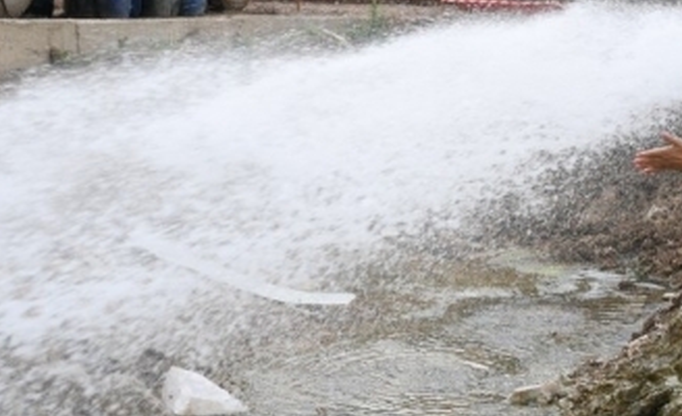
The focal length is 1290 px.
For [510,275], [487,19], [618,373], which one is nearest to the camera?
[618,373]

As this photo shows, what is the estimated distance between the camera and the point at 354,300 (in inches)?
349

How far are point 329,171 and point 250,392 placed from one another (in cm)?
301

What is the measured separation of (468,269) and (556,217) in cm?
164

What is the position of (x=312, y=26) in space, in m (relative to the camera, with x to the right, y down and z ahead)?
(-0.38, -2.48, 17.66)

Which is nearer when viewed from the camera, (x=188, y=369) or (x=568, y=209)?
(x=188, y=369)

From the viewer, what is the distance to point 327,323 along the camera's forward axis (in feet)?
27.3

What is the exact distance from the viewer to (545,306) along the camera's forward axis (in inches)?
349

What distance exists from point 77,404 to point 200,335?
5.25ft

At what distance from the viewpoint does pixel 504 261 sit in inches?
405

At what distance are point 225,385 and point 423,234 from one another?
3.85 metres

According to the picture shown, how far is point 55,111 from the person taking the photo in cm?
1085

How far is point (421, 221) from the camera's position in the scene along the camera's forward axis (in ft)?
35.9

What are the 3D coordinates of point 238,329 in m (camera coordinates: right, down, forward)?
(-0.64, 0.76, 8.15)

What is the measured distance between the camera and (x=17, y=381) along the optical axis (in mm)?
6636

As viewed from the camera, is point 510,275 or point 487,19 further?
point 487,19

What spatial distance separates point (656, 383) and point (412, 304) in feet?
9.06

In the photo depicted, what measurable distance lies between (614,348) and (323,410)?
2077 millimetres

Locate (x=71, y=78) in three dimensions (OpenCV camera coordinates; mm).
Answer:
(-2685, -1302, 13101)

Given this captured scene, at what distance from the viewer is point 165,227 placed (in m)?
9.04

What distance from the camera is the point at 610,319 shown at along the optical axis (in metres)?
8.55

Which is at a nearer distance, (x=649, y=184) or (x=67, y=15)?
(x=649, y=184)

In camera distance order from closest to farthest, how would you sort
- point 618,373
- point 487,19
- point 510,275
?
point 618,373 < point 510,275 < point 487,19
